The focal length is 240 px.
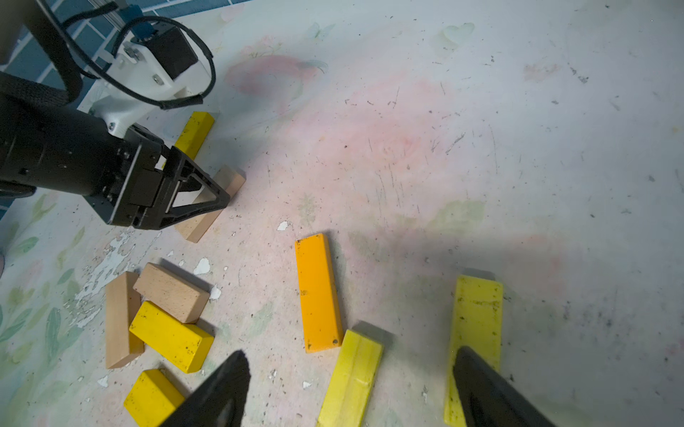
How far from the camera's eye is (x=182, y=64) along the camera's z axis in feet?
0.681

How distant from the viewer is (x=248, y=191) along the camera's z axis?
28.5cm

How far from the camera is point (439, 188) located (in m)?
0.221

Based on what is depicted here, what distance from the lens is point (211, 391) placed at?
0.072m

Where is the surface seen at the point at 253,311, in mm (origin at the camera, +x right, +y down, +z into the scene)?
(-87, 82, 230)

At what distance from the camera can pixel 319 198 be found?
0.254 meters

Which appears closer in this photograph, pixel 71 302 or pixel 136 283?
pixel 136 283

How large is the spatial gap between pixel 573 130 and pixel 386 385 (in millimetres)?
252

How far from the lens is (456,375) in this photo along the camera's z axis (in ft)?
0.304

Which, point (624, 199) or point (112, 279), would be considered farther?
point (112, 279)

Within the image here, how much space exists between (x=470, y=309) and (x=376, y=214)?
0.345 feet

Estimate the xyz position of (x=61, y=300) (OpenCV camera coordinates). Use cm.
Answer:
(-36.7, 9.7, 31.1)

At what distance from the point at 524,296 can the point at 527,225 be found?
53mm

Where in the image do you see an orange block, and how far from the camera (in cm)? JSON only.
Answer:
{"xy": [317, 292], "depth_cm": 20.3}

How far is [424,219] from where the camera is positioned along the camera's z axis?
8.45 inches

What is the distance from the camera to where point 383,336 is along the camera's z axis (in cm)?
19.1

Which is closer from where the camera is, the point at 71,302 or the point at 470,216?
the point at 470,216

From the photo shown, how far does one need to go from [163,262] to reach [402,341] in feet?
0.921
